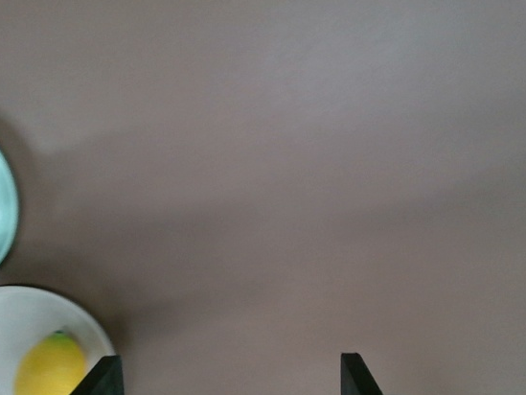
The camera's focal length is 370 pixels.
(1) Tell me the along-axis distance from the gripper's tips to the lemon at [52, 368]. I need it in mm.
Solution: Approximately 174 millimetres
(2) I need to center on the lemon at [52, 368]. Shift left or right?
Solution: Left
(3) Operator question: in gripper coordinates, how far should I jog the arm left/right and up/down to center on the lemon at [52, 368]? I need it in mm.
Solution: 182 millimetres to the left / 97 millimetres down
